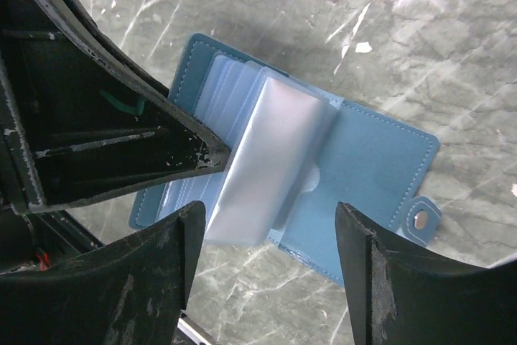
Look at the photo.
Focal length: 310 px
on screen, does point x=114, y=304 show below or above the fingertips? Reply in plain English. In the picture, point x=114, y=304 is below the fingertips.
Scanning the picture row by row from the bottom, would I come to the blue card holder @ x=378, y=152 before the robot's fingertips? No.
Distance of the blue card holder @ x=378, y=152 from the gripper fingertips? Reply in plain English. Distance from the claw tips to the blue card holder @ x=378, y=152 is estimated at 0.077 meters.
